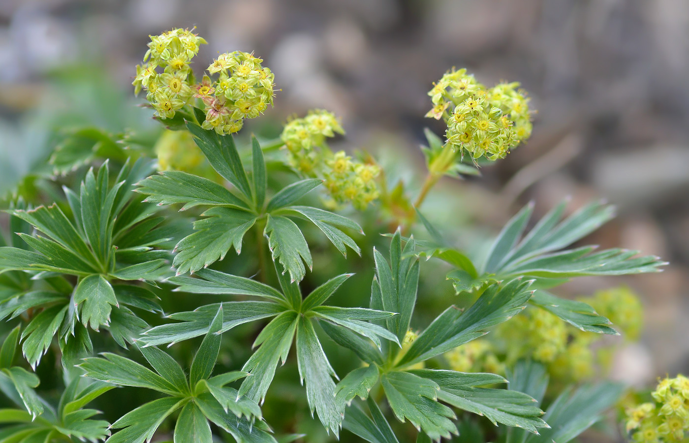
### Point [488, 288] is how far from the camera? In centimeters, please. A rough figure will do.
approximately 11 centimeters

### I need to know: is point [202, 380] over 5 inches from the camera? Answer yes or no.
no

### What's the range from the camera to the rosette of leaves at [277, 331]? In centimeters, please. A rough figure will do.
approximately 10 centimeters

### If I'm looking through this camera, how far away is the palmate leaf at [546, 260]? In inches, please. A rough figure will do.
approximately 5 inches

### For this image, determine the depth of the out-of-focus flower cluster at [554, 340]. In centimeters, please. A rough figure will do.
approximately 12 centimeters

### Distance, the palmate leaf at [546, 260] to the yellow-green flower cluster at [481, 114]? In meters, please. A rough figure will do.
approximately 0.03 meters

